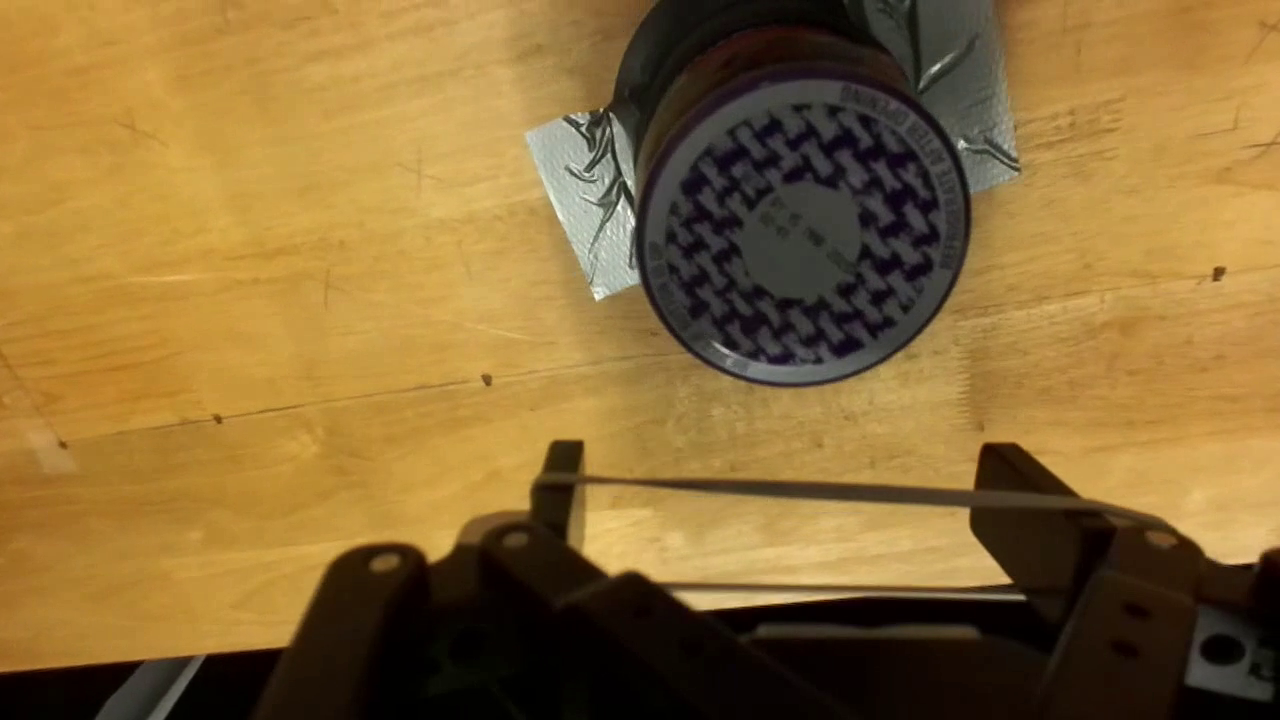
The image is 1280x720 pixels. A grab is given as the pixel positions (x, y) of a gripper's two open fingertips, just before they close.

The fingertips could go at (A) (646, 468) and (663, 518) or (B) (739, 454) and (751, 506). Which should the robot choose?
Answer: B

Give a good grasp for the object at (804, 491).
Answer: [[755, 452], [769, 509]]

